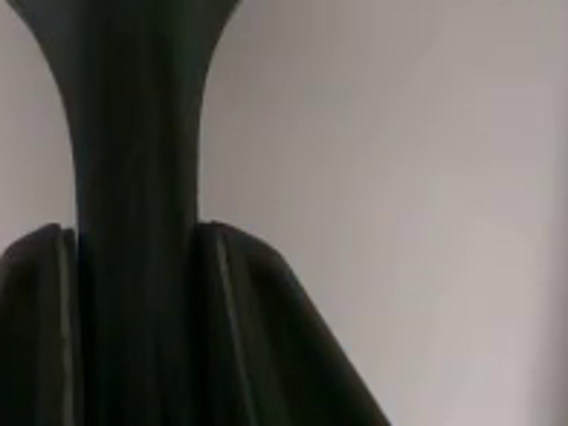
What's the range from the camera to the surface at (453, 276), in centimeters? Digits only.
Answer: 41.4
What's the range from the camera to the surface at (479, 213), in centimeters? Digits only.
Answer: 41.4
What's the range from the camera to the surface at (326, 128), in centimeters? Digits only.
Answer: 40.8
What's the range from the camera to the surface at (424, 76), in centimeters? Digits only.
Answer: 41.1
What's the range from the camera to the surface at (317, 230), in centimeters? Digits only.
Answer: 40.9
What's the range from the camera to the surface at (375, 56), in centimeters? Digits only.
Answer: 41.0
